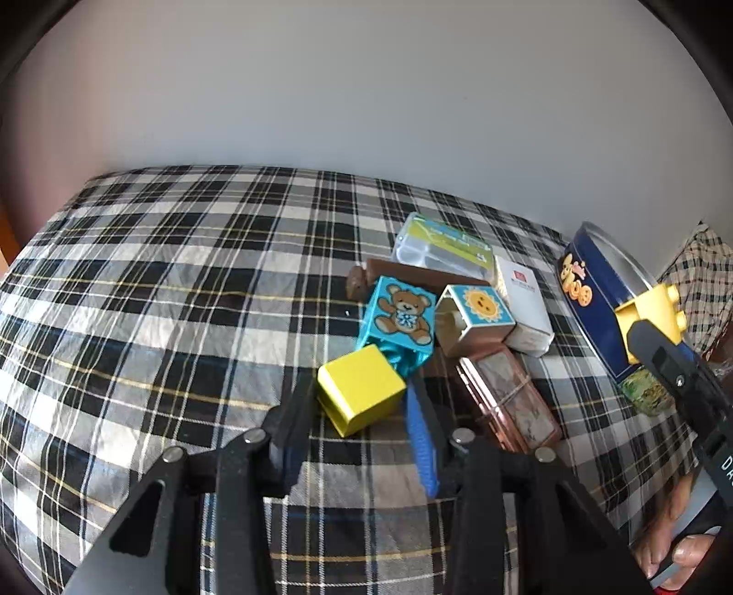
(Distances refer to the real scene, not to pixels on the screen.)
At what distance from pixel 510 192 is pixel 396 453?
38.5 cm

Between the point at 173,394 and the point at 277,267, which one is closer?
the point at 173,394

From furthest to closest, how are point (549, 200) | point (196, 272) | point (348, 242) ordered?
point (549, 200) → point (348, 242) → point (196, 272)

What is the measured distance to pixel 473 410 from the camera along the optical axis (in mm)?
134

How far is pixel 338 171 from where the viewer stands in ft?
1.03

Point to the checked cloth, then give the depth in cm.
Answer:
[183, 294], 15.1 cm

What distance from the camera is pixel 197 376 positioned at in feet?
0.40

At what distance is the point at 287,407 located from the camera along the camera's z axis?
3.72 inches

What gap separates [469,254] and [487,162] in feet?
0.69

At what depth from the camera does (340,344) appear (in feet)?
0.50

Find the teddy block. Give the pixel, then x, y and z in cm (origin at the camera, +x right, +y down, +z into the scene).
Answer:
(398, 318), at (1.9, 0.2, 13.0)

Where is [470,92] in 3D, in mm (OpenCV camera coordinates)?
(133, -263, 236)

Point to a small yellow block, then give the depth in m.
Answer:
(360, 395), 0.105 m

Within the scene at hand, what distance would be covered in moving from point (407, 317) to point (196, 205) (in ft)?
0.72

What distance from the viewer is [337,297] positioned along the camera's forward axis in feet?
0.57

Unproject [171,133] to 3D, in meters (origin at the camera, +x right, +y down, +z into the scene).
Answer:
(-0.238, -0.229, 0.243)

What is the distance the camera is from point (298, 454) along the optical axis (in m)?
0.08

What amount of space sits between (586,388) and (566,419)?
4.8cm

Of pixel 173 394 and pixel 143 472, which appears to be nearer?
pixel 143 472

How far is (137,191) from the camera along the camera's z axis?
0.22 m
